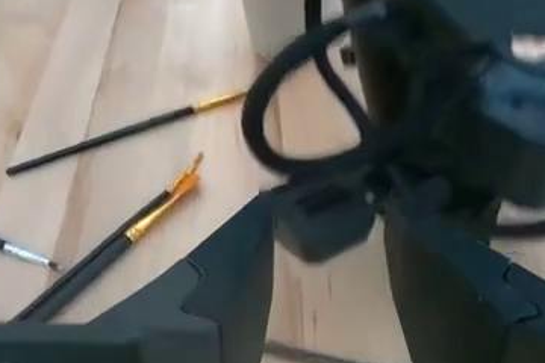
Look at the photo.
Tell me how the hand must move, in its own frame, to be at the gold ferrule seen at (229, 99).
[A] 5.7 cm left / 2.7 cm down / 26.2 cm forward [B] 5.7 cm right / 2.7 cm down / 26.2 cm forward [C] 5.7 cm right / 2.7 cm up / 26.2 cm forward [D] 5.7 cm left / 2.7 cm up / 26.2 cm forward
A
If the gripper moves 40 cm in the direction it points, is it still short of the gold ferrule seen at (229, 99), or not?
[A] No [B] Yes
A
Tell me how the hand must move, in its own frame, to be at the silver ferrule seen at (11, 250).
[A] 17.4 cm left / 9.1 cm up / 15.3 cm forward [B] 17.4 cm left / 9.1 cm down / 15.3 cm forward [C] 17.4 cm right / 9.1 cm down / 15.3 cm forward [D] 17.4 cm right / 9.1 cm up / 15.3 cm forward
B
